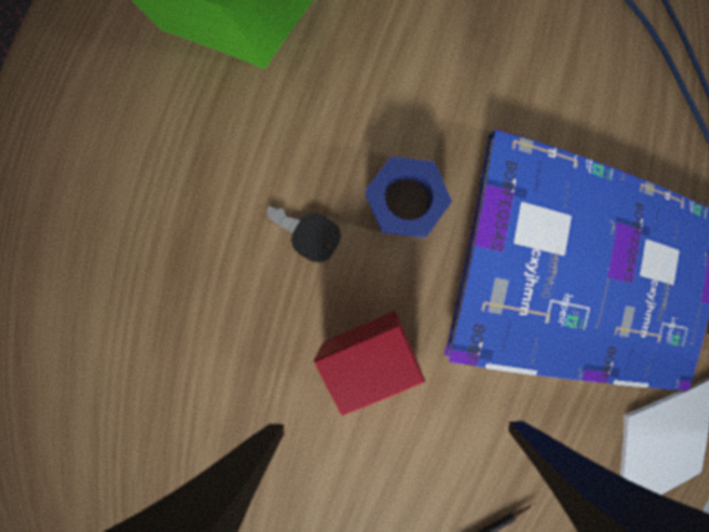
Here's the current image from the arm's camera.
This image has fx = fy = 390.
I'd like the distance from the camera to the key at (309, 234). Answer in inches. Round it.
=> It's about 8 inches away.
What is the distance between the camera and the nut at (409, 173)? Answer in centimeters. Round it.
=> Roughly 19 centimeters from the viewpoint.
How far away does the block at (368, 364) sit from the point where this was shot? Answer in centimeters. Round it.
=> Looks like 18 centimeters.
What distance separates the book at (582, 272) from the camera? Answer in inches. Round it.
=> 8 inches.
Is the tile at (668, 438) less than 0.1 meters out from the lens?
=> No
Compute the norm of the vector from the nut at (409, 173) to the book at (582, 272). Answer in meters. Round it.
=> Around 0.11 meters, point to point.
